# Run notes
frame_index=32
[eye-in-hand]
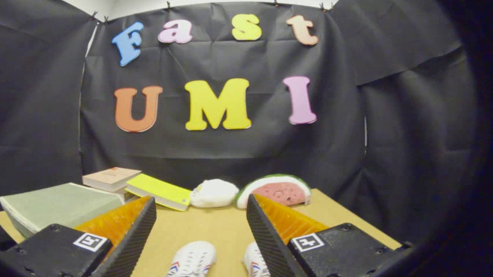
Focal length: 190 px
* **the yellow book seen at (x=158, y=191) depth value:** 627 millimetres
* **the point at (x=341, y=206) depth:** 555 millimetres
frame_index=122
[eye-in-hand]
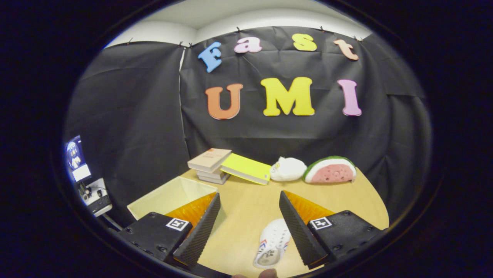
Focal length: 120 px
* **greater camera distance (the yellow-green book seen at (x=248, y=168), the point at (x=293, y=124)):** the point at (x=293, y=124)
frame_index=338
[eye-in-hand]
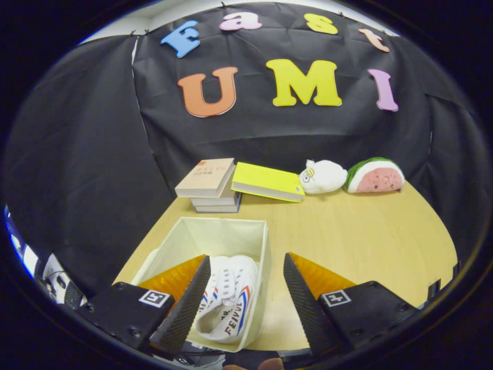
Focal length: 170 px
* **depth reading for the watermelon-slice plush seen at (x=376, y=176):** 492 millimetres
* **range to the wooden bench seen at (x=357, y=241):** 360 millimetres
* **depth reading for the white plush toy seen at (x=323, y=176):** 565 millimetres
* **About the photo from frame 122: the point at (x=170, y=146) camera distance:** 939 millimetres
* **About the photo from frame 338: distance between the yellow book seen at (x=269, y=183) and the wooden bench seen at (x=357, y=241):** 370 millimetres
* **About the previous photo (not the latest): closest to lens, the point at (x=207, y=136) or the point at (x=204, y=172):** the point at (x=204, y=172)
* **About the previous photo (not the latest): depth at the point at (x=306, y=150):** 832 millimetres
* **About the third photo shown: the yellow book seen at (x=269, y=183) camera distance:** 582 millimetres
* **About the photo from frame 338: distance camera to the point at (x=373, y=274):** 247 millimetres
